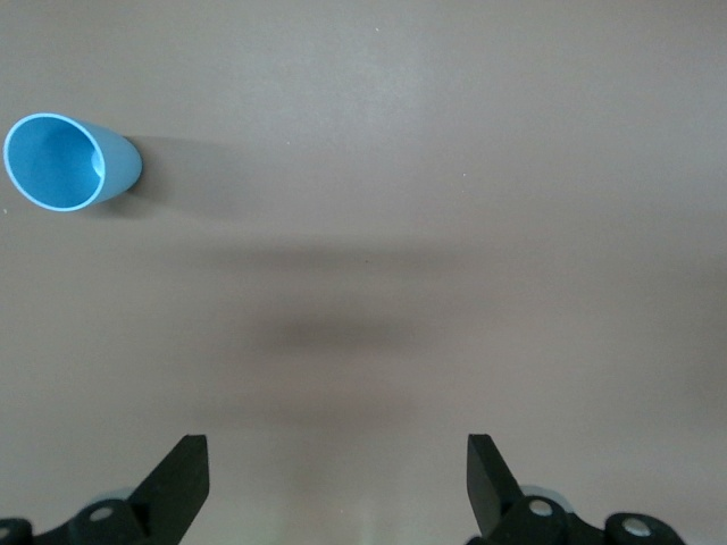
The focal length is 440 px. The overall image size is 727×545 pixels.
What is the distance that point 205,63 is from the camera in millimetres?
440

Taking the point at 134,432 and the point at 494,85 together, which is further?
the point at 134,432

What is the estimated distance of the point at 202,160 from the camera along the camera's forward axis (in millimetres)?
466

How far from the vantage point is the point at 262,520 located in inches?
23.40

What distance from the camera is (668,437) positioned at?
599 millimetres

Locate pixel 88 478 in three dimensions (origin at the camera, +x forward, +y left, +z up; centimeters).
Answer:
(55.9, 35.8, -25.8)

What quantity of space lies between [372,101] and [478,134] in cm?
12.1

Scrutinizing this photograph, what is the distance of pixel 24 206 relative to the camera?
0.467 metres

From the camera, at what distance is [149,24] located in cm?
42.8

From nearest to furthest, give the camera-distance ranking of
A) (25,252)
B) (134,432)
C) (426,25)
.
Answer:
(426,25)
(25,252)
(134,432)

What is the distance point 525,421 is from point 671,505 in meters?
0.277

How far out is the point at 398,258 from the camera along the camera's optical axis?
50.7 cm

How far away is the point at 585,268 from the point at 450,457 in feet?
0.978

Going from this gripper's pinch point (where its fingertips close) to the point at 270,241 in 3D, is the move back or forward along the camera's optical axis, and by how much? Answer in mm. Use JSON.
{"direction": "forward", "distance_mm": 329}

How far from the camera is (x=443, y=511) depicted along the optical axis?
609mm

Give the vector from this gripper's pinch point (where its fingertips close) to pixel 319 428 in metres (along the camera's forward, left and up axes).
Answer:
(0.396, 0.050, -0.131)

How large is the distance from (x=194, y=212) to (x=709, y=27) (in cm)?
58.0

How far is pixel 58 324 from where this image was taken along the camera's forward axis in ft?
1.648

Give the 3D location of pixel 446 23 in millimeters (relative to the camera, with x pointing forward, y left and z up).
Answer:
(444, -81, 258)

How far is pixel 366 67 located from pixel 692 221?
0.420m

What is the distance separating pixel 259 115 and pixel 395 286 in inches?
9.40

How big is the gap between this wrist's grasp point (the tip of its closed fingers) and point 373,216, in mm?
353

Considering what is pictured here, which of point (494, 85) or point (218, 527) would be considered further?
point (218, 527)

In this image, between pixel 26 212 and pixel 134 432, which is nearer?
pixel 26 212

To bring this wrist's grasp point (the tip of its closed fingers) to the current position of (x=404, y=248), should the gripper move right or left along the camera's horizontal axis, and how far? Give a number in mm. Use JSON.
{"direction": "right", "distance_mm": 54}

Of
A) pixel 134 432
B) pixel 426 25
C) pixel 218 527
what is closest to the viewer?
pixel 426 25

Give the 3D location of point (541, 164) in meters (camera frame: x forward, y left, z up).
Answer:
(0.488, -0.194, 0.126)
